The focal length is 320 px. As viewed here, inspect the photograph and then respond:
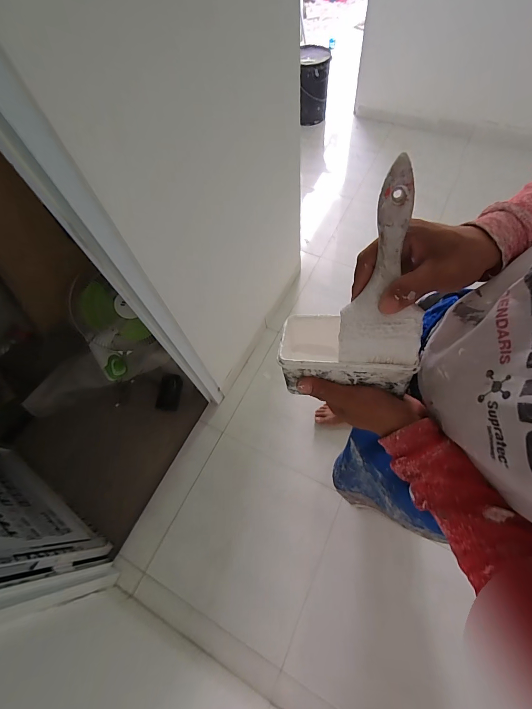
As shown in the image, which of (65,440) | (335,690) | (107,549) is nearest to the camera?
(335,690)

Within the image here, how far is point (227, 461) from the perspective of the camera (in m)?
1.27

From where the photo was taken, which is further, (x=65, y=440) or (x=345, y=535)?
(x=65, y=440)

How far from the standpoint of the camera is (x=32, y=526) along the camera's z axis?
0.99 meters

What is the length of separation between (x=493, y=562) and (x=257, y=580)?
1.07 meters

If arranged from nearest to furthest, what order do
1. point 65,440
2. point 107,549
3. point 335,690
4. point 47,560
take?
point 47,560 → point 335,690 → point 107,549 → point 65,440

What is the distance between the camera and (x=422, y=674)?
3.441 feet

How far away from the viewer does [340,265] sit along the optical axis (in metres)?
1.58

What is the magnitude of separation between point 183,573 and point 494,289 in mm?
1252

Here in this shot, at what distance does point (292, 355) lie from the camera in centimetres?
39.6

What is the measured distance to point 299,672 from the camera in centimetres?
101.8

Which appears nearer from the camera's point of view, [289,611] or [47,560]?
[47,560]

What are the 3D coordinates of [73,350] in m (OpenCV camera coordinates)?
(-1.013, -0.031, 1.720)

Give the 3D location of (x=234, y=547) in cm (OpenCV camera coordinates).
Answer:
(-10.8, 66.5, 117.8)

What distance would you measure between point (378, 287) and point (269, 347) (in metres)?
1.19

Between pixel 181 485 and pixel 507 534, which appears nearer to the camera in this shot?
pixel 507 534

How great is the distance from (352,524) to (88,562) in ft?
2.91

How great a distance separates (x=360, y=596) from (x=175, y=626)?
0.60m

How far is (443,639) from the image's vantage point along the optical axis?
1096 millimetres

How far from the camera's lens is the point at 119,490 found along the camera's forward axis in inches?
57.93

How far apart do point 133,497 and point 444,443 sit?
4.735ft

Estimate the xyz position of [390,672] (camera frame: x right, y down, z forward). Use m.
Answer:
(0.381, 0.960, 1.042)

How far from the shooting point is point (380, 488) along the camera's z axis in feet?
1.77
